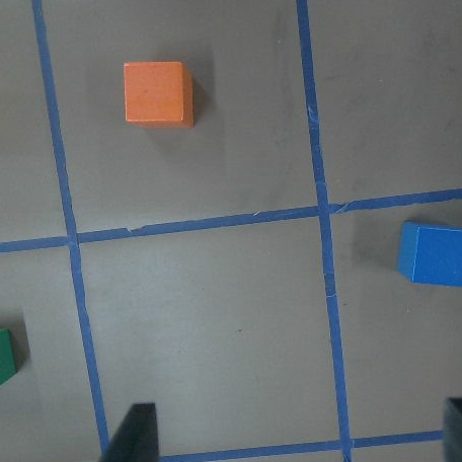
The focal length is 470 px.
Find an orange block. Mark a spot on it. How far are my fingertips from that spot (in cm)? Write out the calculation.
Where the fingertips would meet: at (297, 410), depth ~ 16.0 cm
Orange block: at (157, 86), depth ~ 39.0 cm
Forward = object depth - fingertip depth = 39.0 - 16.0 = 23.0 cm
Right of the fingertips ~ -9.9 cm
Down from the fingertips ~ -18.6 cm
Total distance = sqrt(forward**2 + right**2 + down**2) = sqrt(23.0**2 + (-9.9)**2 + (-18.6)**2) = 31.2 cm
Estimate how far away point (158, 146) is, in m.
0.446
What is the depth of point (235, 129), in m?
0.441
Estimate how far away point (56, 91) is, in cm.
44.1
